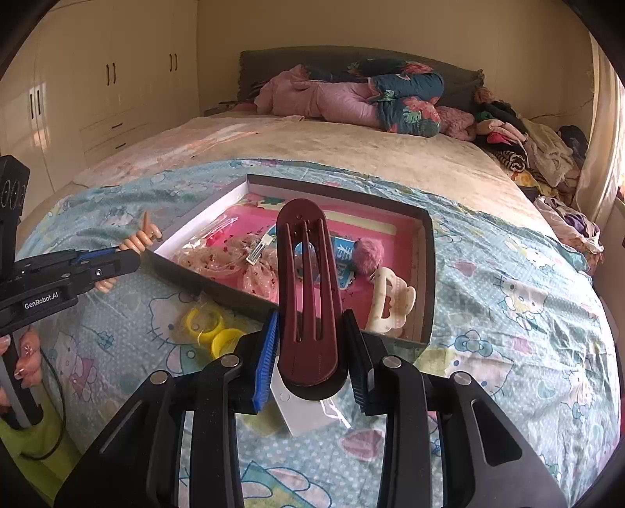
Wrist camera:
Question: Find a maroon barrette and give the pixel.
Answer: 309,297

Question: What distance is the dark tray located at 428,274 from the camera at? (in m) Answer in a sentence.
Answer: The scene depth at the dark tray located at 428,274 is 0.228 meters.

